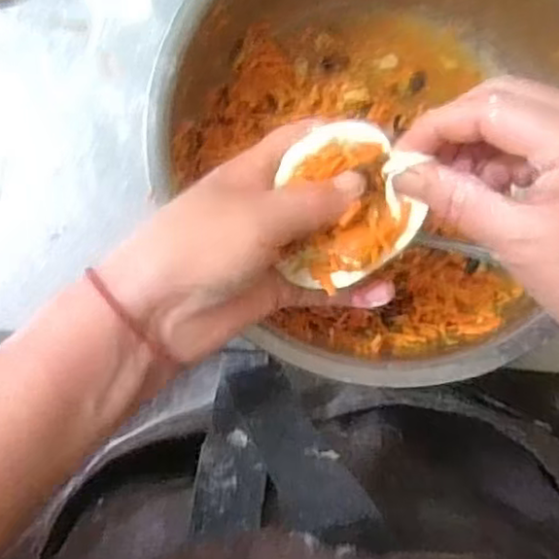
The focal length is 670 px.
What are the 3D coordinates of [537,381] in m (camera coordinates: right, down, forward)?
(0.151, 0.060, 0.419)

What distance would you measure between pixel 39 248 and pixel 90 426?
180 millimetres

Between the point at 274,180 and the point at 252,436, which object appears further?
the point at 252,436

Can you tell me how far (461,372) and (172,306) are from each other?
6.30 inches

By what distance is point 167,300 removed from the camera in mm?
263

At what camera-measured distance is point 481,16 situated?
15.79 inches

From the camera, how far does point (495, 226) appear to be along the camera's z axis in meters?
0.268

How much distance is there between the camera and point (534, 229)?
260mm

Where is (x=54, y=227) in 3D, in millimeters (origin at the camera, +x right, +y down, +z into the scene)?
(-144, -33, 415)

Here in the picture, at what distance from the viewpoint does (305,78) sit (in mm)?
402

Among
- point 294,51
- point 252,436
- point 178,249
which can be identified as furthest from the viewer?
point 294,51

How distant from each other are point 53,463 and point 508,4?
336mm

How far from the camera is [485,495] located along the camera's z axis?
352 mm

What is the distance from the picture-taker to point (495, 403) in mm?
408

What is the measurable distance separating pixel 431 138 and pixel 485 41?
168mm

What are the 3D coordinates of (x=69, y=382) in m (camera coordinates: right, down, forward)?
(-0.085, 0.041, 0.265)

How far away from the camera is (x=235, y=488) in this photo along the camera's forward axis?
295mm

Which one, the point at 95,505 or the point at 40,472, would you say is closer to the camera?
the point at 40,472

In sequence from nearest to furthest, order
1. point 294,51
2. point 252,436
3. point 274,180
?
1. point 274,180
2. point 252,436
3. point 294,51

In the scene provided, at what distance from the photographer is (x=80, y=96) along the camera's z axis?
1.350ft

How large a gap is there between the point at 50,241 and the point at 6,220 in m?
0.031

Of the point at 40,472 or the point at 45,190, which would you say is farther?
the point at 45,190

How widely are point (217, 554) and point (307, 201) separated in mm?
141
